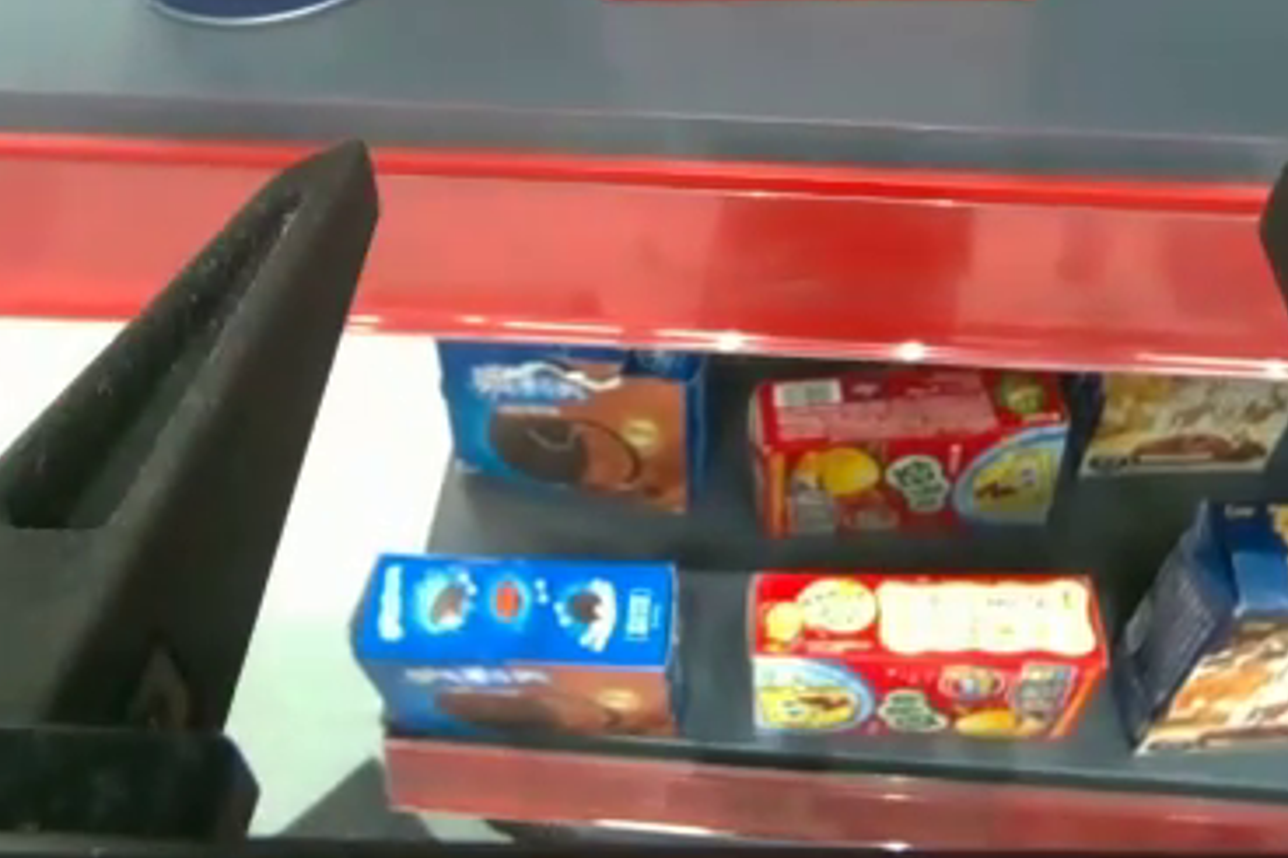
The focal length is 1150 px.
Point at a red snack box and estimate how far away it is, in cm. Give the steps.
Pixel: (887, 653)
Edges: (753, 653), (1103, 659)
Span in the image = √((1103 − 753)² + (659 − 653)²) = 350 px
True span ≈ 14.6 cm
Distance from the camera = focal length × true span ÷ span in the image = 1150 × 14.6 ÷ 350 = 48.0 cm
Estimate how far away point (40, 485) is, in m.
0.081
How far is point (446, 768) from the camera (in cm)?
52.6
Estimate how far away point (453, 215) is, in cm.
23.2
